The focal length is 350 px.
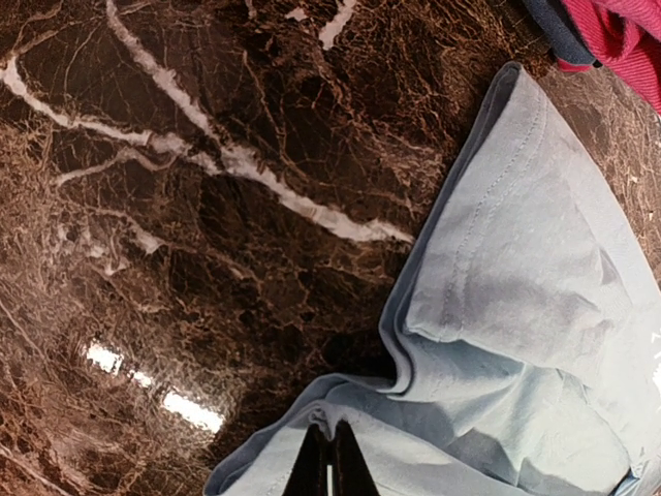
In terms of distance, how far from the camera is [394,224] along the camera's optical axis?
0.12 m

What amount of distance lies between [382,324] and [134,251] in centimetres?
9.0

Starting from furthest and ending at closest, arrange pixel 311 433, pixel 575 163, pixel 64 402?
1. pixel 575 163
2. pixel 64 402
3. pixel 311 433

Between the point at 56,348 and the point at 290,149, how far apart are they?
0.11 meters

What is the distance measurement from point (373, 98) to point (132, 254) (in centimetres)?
9.9

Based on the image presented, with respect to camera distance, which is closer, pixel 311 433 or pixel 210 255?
pixel 311 433

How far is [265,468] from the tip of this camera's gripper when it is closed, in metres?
0.05

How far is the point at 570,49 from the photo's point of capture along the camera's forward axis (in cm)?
9.4

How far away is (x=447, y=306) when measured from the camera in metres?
0.12

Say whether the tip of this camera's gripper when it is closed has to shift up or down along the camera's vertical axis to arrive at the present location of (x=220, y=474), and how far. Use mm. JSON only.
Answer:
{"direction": "down", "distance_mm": 37}

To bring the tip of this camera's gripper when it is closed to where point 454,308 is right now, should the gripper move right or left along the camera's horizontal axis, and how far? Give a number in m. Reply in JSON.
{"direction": "right", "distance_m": 0.045}

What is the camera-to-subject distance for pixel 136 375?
0.367 ft

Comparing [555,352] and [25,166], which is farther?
[555,352]

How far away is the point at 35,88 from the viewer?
0.09 m

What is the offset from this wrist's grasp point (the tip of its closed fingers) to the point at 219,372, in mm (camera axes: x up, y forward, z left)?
(10, 26, 39)

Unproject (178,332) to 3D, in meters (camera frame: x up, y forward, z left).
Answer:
(-0.029, 0.114, 0.050)

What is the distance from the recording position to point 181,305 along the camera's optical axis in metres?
0.11

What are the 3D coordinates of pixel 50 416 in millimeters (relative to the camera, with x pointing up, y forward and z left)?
(-69, 105, 112)

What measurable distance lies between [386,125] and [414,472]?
0.503 feet

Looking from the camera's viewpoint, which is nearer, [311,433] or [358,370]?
[311,433]

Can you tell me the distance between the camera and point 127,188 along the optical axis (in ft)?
0.34

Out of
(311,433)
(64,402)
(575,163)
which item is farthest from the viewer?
(575,163)

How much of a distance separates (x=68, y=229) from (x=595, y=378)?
0.812 feet

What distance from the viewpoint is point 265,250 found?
4.58 inches

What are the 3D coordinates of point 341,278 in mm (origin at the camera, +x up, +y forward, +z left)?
(-10, 124, -7)

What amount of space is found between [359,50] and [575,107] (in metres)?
0.12

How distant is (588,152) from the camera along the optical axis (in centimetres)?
14.5
